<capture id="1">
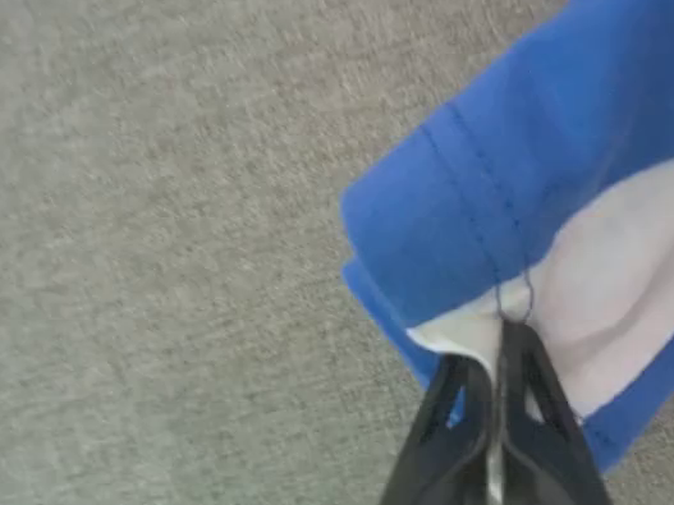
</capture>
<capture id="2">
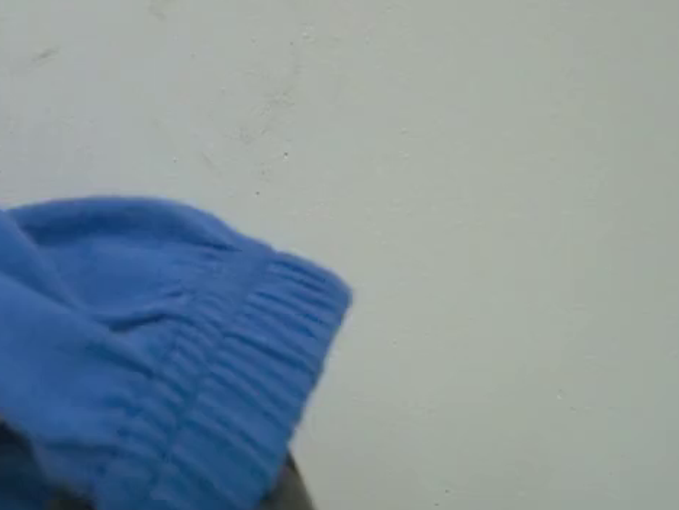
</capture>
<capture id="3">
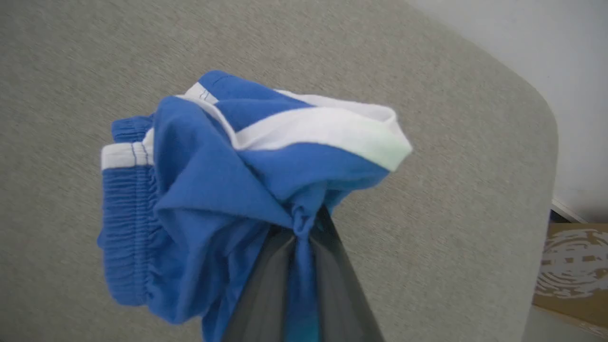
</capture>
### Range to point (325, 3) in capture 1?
13.6 cm.

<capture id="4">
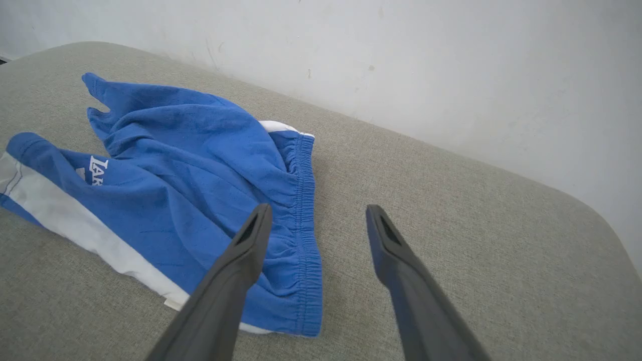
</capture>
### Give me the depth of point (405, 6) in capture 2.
22.3 cm.

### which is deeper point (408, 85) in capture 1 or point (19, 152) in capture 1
Point (19, 152) in capture 1.

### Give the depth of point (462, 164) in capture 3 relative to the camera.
23.5 cm.

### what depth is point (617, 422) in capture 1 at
9.8 cm.

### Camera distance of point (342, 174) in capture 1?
13.0 cm.

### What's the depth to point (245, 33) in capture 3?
21.2 cm.

